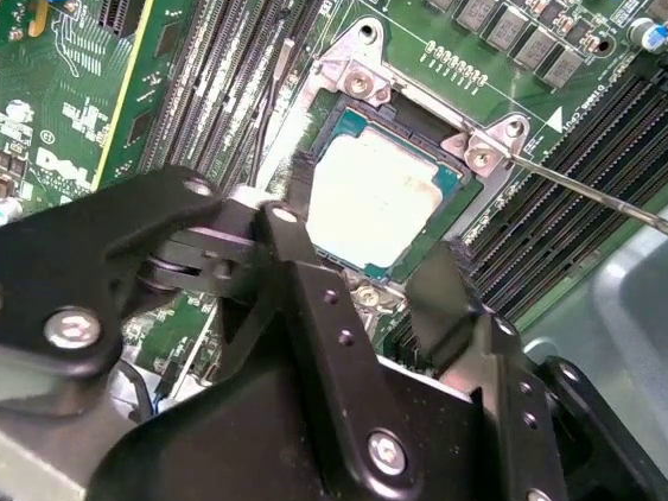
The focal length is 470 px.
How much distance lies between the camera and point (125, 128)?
13.7 centimetres

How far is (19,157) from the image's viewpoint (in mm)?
176

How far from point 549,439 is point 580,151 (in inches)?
4.07

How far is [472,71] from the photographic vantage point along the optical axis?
14.5 centimetres

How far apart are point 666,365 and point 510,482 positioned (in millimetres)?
104

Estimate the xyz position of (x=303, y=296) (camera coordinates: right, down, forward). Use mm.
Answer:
(-5, 8, 81)

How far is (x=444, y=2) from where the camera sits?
129mm

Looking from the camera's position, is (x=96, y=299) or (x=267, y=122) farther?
(x=267, y=122)

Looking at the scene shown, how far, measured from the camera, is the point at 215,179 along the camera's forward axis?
0.17 metres

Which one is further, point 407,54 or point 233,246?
point 407,54

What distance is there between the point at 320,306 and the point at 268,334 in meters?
0.01

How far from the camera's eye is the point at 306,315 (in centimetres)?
7.8

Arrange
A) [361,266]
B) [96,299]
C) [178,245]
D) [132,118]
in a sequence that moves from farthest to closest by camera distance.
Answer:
1. [361,266]
2. [132,118]
3. [178,245]
4. [96,299]

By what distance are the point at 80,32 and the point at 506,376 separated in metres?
0.16

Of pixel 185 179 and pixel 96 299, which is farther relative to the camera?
pixel 185 179

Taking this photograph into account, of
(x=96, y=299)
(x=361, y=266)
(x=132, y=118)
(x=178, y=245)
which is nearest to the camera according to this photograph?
(x=96, y=299)

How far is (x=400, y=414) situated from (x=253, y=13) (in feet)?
0.40

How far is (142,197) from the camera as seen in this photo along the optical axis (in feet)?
0.30

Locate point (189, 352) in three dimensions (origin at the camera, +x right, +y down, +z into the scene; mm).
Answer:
(-70, 49, 227)

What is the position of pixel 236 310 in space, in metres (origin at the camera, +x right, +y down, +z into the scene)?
(-0.023, 0.014, 0.109)

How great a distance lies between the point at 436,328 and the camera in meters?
0.13

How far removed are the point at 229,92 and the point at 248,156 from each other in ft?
0.07

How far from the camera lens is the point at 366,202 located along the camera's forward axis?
0.16 m
